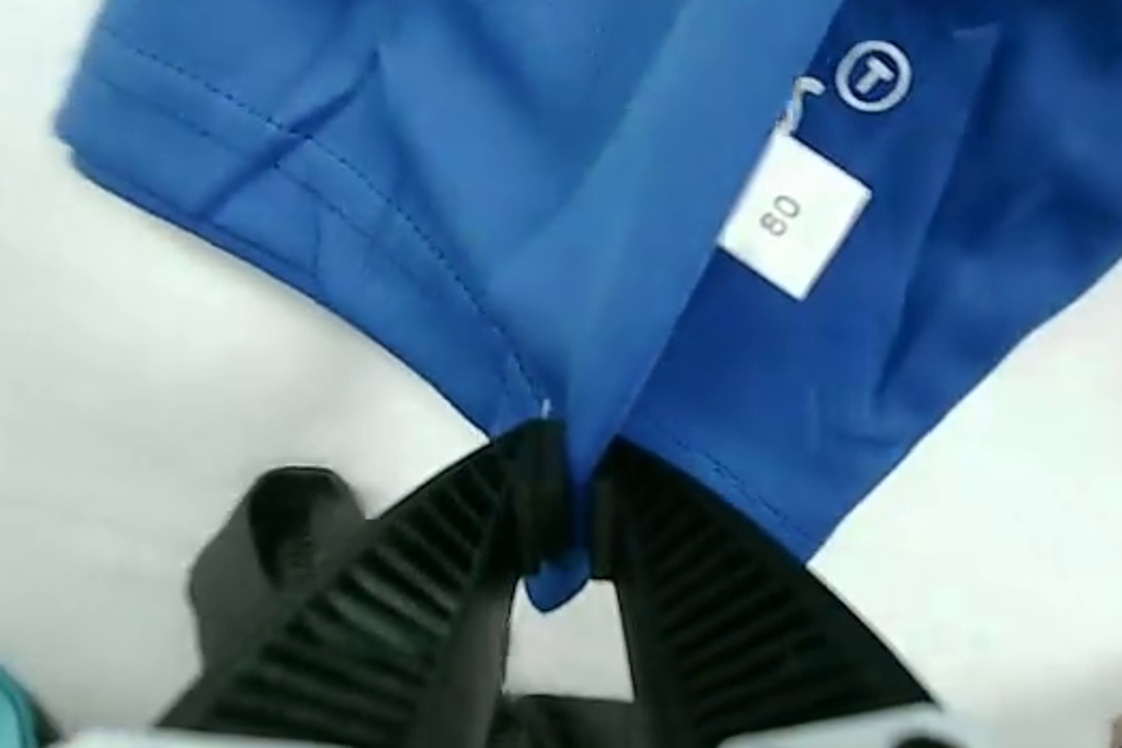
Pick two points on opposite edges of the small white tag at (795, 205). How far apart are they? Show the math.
Physical span ≈ 2.5 cm
Edges: (754, 268), (826, 160)
Apparent span = √((826 − 754)² + (268 − 160)²) = 130 px
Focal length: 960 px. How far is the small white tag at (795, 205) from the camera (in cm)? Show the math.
Depth = focal length × physical span / apparent span = 960 × 2.5 / 130 = 18.5 cm
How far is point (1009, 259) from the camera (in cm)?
18.7
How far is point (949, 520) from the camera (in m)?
0.218
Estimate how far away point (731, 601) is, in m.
0.096
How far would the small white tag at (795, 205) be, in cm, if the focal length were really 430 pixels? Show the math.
Depth = focal length × physical span / apparent span = 430 × 2.5 / 130 = 8.3 cm
